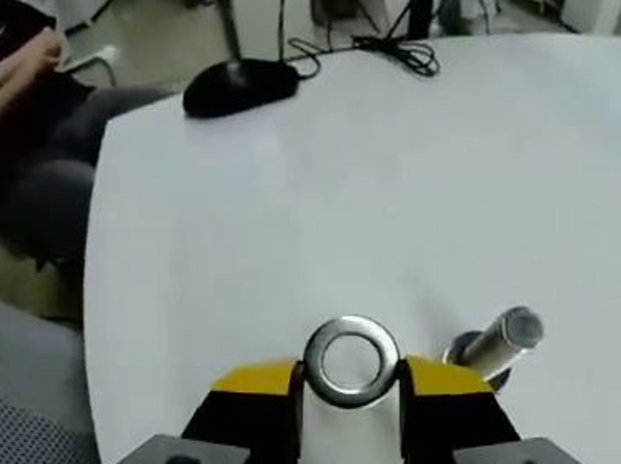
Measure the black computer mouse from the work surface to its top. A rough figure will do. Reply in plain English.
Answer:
The black computer mouse rises 3 centimeters from the work surface.
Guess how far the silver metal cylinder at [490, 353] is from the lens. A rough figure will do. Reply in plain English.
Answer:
The distance from the camera to the silver metal cylinder at [490, 353] comes out to 12 centimeters.
